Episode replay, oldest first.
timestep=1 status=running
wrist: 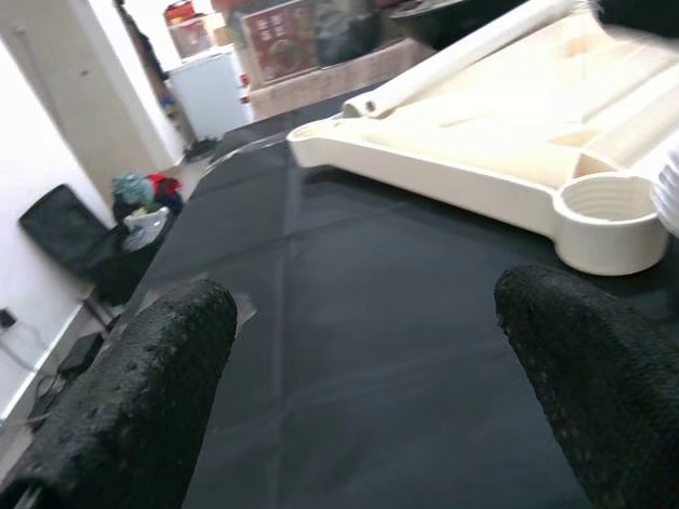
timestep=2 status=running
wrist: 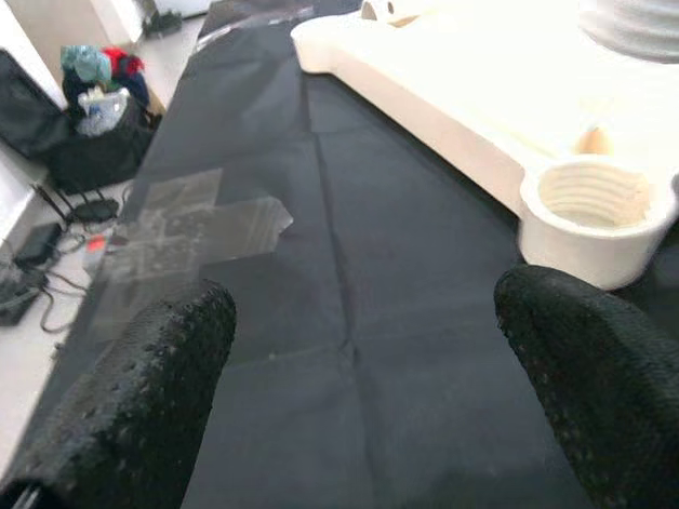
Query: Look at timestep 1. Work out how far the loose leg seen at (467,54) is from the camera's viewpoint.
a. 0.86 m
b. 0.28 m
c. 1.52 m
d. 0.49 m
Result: d
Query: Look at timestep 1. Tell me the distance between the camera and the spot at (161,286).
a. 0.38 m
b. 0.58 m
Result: a
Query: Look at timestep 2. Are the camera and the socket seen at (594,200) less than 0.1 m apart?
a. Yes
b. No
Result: b
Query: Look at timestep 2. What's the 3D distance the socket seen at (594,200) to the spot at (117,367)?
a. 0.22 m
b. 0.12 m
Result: a
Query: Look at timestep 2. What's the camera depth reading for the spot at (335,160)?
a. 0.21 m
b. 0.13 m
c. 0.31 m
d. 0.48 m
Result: c
